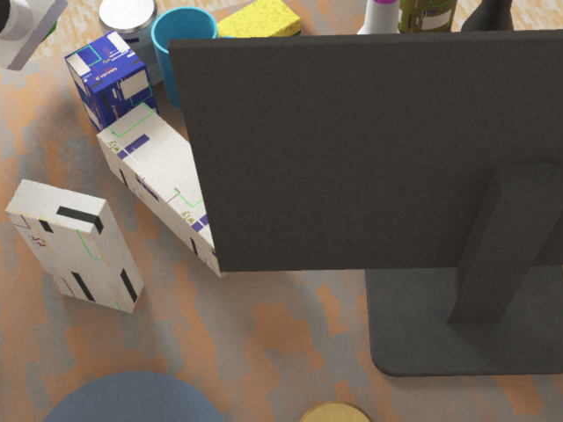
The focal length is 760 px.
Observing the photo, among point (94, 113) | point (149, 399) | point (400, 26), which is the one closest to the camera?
point (149, 399)

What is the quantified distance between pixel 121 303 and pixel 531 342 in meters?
0.44

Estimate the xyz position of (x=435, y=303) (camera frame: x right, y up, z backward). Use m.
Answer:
(0.168, -0.101, -0.821)

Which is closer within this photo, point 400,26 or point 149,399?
point 149,399

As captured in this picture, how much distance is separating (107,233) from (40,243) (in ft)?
0.24

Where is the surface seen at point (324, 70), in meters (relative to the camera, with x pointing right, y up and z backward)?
(0.028, 0.092, -0.494)

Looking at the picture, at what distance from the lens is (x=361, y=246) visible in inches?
27.93

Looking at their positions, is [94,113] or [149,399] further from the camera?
[94,113]

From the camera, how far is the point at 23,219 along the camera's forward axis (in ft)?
2.28

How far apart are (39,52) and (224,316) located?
150.8cm

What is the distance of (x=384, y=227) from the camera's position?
67.7cm

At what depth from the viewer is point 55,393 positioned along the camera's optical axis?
0.80 metres

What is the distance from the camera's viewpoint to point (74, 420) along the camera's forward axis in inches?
30.22

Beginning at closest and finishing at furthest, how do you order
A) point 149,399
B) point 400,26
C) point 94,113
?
point 149,399
point 94,113
point 400,26

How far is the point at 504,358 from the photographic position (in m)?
0.79

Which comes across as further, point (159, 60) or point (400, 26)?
point (400, 26)

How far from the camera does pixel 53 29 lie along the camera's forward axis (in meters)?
0.95

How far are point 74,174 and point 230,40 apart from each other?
1.682 feet

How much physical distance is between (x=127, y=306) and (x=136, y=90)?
24.9 cm

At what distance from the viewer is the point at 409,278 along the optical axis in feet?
2.75

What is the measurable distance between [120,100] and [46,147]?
5.79 inches

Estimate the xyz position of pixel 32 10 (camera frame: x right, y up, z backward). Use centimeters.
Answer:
(-27.6, 22.3, -84.1)

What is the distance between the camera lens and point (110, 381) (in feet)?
2.57
